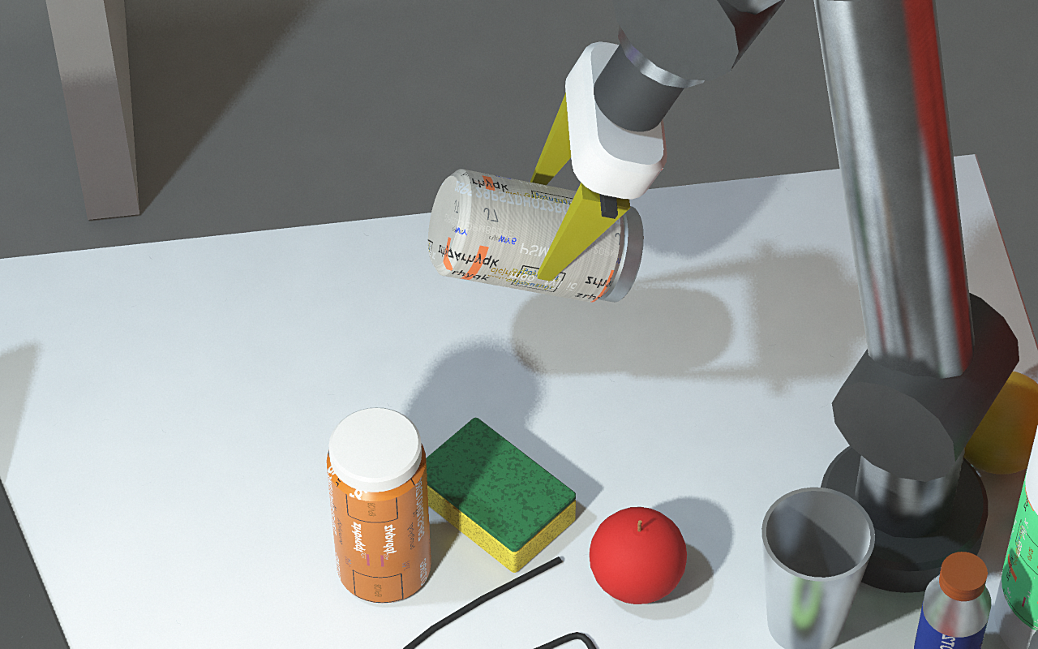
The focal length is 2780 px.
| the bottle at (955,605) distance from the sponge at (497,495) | 0.3 m |
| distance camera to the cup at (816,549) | 1.9 m |
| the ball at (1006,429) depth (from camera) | 1.9 m |
